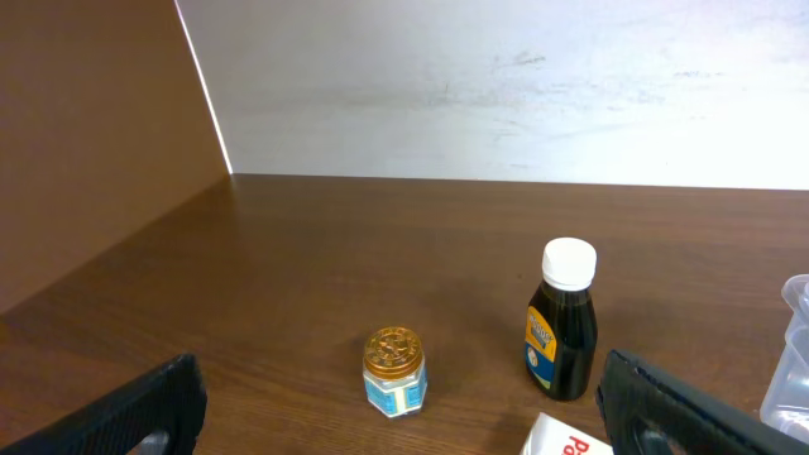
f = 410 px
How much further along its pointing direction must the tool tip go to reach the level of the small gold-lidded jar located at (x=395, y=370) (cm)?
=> 12.3 cm
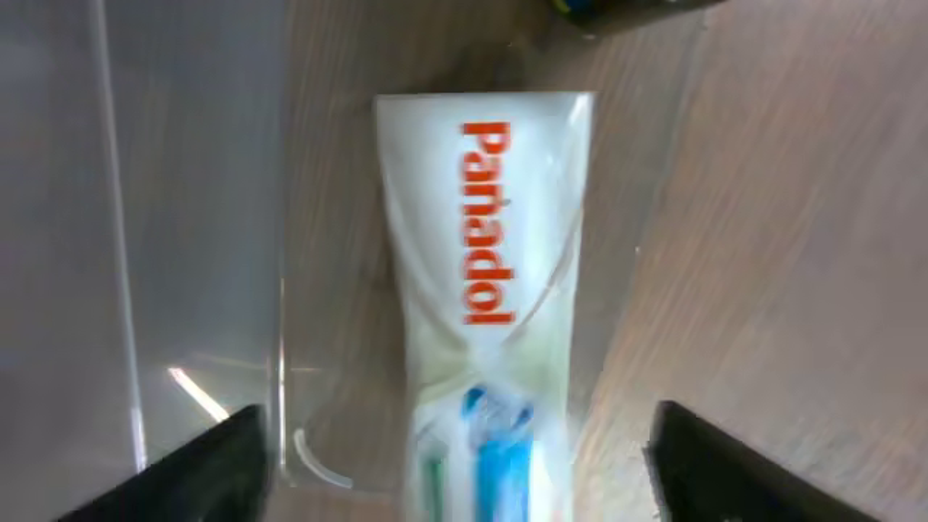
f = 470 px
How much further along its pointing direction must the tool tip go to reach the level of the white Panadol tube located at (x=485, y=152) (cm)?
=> 3.8 cm
